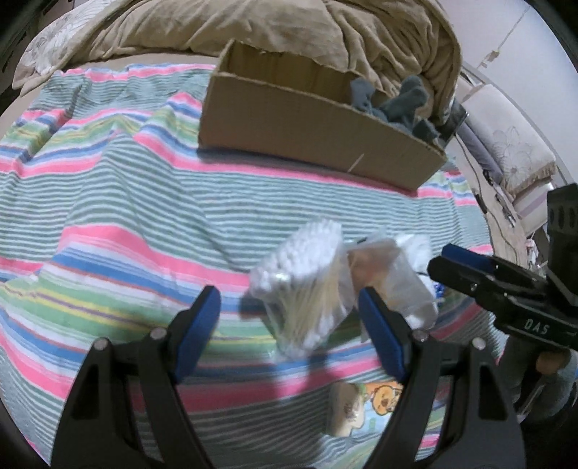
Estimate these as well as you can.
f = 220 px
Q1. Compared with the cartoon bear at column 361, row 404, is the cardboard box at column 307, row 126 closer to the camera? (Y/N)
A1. N

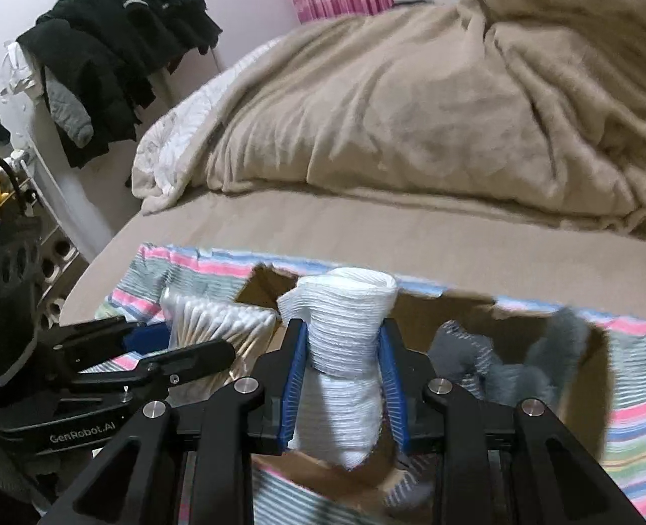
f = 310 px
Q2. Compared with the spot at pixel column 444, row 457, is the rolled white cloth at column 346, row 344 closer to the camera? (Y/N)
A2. N

